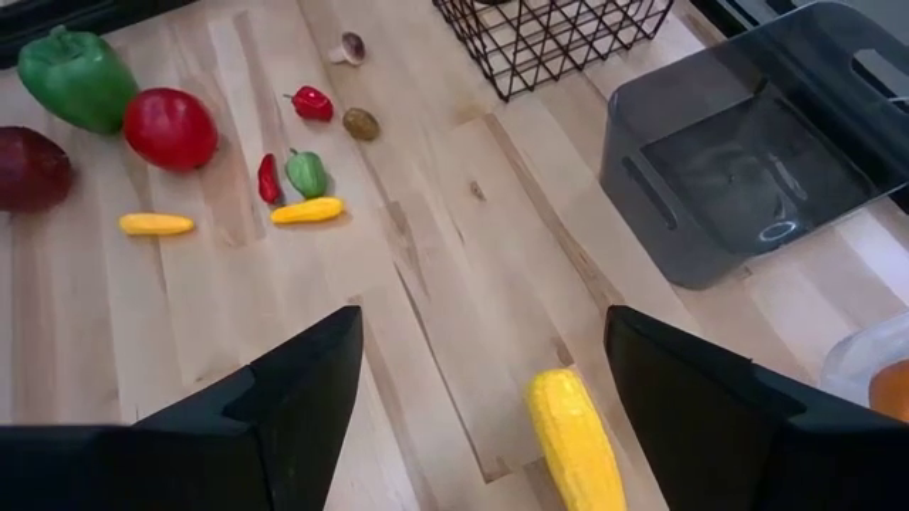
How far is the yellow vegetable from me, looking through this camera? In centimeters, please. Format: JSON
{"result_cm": 26.6}
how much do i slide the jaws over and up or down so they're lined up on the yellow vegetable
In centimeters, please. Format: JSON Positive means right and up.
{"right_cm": 5.9, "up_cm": -13.9}
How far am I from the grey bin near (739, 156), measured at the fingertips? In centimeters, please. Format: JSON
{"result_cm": 35.3}
